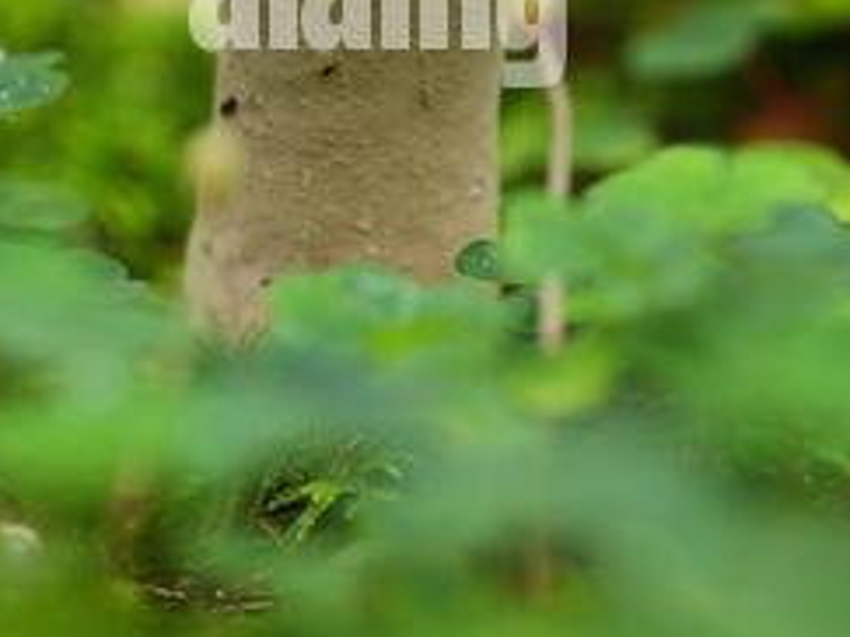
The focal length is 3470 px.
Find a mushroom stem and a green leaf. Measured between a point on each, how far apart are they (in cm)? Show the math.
Mushroom stem: at (344, 169), depth ~ 40.7 cm
Green leaf: at (708, 36), depth ~ 50.6 cm
Offset in the image plane ~ 5.4 cm
Depth offset = 50.6 - 40.7 = 9.9 cm
Total distance = sqrt(offset in the image plane**2 + depth offset**2) = sqrt(5.4**2 + 9.9**2) = 11.3 cm
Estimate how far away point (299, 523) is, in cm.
36.3
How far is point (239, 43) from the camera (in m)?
0.407
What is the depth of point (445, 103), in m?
0.405
